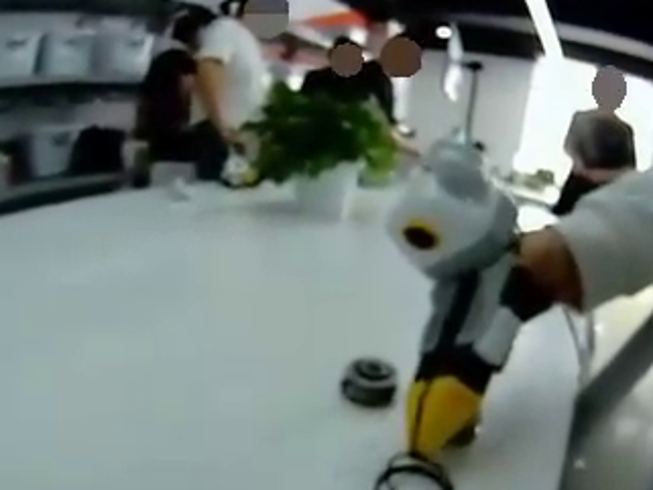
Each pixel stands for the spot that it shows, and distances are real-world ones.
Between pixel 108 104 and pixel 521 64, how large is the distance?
476.8 centimetres

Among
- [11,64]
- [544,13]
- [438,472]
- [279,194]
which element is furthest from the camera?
[544,13]

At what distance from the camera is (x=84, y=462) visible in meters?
0.204

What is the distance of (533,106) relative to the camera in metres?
4.861

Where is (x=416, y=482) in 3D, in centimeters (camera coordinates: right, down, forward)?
(5.4, 13.8, 22.2)

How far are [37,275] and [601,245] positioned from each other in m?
0.630

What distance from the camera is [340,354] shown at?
36.7cm

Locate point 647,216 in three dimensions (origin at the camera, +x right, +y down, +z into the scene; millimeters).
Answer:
(247, -38, 271)

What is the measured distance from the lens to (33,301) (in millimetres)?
414

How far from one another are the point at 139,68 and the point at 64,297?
6.836 ft

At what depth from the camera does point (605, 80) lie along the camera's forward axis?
4315 mm

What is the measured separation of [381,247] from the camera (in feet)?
2.510

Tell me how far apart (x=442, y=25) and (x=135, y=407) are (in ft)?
18.191

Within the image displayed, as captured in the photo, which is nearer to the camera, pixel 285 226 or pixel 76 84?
pixel 285 226

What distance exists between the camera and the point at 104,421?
0.244 metres

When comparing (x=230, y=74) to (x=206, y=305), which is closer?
(x=206, y=305)

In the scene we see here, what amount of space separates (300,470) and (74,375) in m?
0.201

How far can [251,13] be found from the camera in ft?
5.419

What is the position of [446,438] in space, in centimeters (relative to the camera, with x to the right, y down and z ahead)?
(7.1, 11.0, 22.5)

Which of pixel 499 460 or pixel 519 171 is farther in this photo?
pixel 519 171

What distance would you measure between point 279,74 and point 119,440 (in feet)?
12.031

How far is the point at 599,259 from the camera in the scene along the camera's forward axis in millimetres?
274

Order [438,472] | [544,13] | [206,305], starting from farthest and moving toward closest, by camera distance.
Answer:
[544,13]
[206,305]
[438,472]
